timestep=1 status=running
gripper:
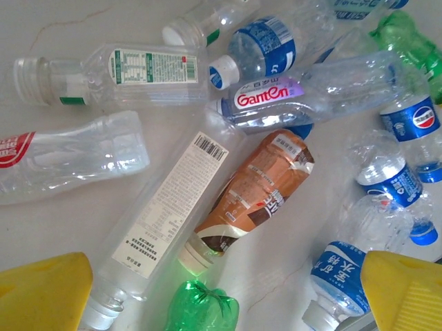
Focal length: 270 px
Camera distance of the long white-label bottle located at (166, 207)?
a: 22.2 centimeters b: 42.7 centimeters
a

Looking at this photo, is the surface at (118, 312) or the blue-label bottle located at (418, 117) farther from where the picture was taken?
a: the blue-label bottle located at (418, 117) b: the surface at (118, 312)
a

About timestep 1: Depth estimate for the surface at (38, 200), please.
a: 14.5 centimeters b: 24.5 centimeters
b

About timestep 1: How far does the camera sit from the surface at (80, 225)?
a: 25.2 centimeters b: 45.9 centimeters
a

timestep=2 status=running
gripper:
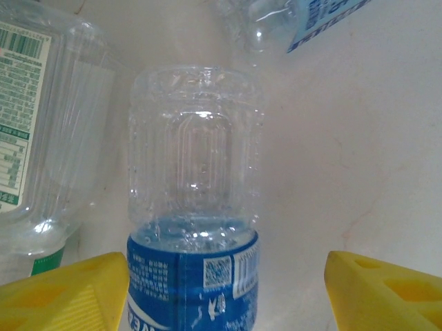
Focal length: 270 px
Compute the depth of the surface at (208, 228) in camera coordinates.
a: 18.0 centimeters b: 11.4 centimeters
b

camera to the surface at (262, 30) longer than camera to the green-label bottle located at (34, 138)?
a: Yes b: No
a

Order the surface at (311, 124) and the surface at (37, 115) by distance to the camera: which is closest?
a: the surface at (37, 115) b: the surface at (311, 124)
a

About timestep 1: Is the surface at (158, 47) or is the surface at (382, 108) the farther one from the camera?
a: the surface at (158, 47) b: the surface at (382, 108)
b

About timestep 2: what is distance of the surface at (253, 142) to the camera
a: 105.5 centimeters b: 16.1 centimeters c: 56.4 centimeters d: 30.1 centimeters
b

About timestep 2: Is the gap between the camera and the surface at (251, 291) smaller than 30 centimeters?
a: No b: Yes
b

